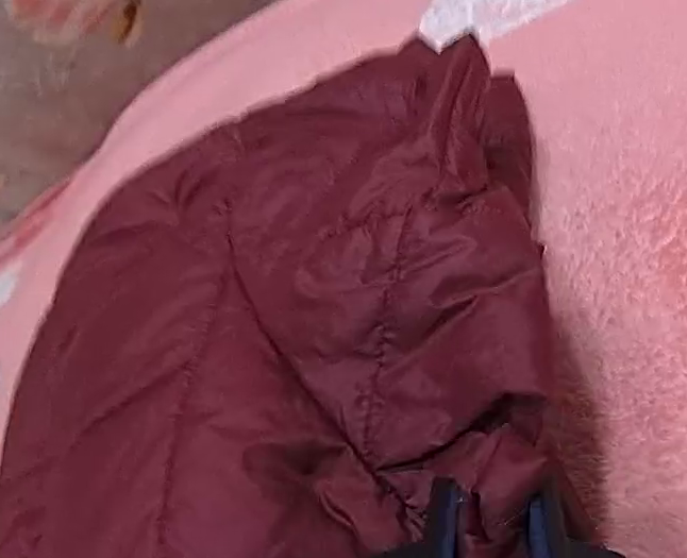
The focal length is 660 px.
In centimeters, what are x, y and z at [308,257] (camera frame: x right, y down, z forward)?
(-1.0, -0.6, 18.9)

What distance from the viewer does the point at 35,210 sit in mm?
706

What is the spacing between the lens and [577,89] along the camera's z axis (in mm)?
253

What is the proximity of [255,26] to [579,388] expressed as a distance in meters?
0.507

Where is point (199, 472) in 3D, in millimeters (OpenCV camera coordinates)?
(-36, 45, 153)

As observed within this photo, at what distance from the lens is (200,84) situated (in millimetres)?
545

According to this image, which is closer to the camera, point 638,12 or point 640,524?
point 640,524

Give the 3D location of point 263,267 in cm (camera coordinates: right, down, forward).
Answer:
(-2.4, -0.4, 19.9)

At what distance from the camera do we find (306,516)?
141 mm

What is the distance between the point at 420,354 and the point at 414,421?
1.7 centimetres

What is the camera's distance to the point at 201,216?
0.815 ft

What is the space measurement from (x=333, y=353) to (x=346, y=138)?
0.100m

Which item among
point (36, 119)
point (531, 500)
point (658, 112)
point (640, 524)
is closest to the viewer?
point (531, 500)

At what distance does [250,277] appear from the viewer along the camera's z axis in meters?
0.199

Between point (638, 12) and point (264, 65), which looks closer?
point (638, 12)

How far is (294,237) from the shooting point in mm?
202

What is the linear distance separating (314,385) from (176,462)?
4.1cm

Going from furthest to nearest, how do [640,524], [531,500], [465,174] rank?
[465,174]
[640,524]
[531,500]

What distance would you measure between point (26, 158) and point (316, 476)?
0.647 meters

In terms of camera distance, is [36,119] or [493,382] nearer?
[493,382]

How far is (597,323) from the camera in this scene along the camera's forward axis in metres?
0.175

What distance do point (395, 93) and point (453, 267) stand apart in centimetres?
11.6

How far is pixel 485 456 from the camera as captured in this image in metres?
0.122
